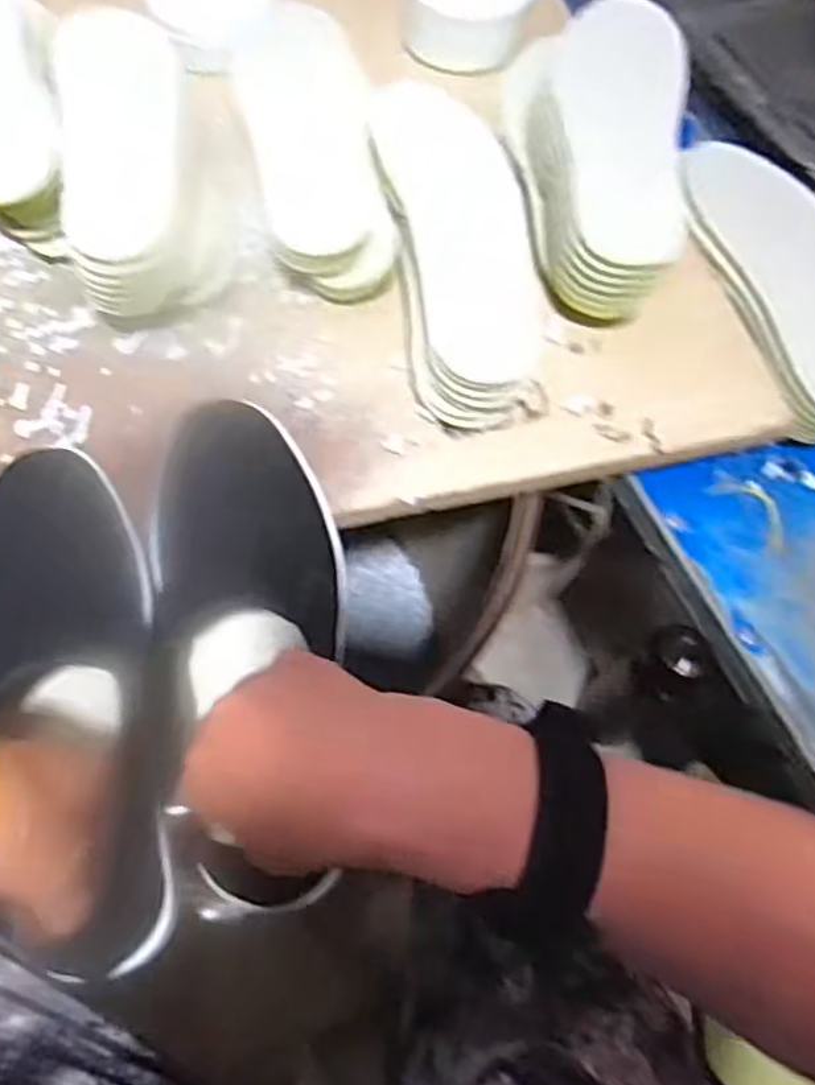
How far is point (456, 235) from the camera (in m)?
0.537
